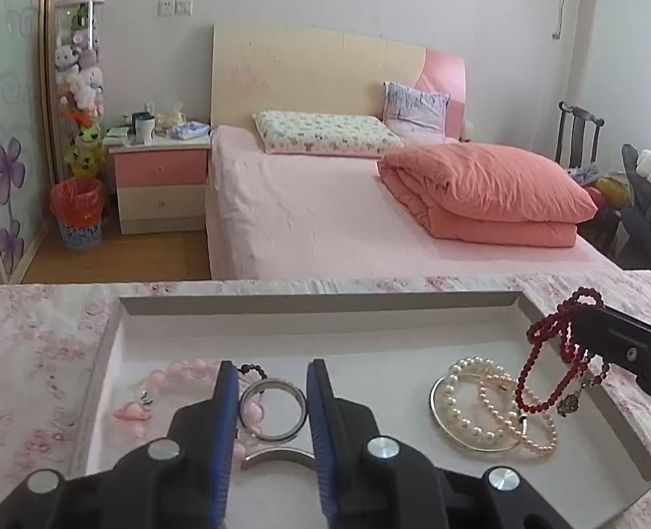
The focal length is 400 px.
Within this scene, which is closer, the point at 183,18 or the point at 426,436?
the point at 426,436

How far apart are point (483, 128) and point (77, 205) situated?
8.186 feet

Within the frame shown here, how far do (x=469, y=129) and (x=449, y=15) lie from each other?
2.442ft

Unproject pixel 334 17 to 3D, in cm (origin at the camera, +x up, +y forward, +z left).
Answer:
(133.2, 188.0, -9.1)

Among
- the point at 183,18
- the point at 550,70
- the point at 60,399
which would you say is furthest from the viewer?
the point at 550,70

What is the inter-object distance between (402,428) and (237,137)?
5.865 feet

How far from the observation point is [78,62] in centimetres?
142.1

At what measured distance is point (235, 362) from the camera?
25.1 cm

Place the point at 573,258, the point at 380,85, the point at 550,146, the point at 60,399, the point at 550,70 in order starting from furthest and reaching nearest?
1. the point at 550,146
2. the point at 550,70
3. the point at 380,85
4. the point at 573,258
5. the point at 60,399

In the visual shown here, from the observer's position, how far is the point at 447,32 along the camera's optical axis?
6.860 ft

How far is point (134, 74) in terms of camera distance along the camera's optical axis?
1.713 m

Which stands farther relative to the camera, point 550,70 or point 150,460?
point 550,70

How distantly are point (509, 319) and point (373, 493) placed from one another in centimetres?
29.9

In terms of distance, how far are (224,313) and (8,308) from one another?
0.188 metres

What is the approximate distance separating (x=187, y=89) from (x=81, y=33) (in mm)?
648

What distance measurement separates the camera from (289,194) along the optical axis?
1326 millimetres

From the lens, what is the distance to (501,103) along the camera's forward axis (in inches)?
96.70

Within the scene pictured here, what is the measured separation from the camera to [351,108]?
6.867 feet

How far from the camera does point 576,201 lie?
4.009 feet

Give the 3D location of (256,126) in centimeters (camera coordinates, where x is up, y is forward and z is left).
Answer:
(71.4, 196.6, 34.5)

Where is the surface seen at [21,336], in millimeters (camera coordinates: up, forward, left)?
(-53, 230, 222)

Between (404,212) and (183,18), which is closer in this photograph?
(404,212)

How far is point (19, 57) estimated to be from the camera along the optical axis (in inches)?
47.22
